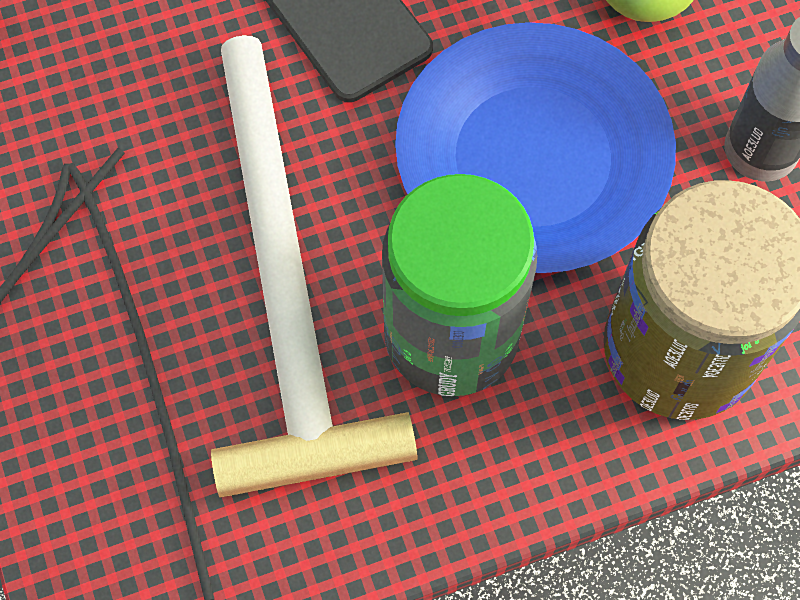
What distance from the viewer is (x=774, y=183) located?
0.868m

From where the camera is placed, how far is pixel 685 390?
76.2 centimetres

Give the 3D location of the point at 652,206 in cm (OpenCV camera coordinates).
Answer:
(14.7, -5.5, 84.2)

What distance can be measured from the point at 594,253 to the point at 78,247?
0.994ft

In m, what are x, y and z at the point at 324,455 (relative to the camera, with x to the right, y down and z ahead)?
(-0.041, 0.084, 0.781)

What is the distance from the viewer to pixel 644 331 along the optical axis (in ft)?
2.402

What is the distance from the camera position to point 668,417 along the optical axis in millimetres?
809

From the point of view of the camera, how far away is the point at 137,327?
2.719ft

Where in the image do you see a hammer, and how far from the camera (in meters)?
(289, 317), 0.810 meters

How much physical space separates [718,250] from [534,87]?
22.4 centimetres

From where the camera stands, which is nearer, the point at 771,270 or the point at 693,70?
the point at 771,270

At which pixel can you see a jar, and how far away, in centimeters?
(705, 299), 69.5 centimeters

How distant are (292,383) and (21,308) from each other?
0.171m

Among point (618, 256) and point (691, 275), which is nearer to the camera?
point (691, 275)

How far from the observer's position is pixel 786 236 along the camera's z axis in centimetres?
70.7

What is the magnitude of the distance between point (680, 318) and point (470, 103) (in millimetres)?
244

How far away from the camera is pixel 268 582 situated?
78.1 cm

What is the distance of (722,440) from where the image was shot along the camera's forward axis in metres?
0.810
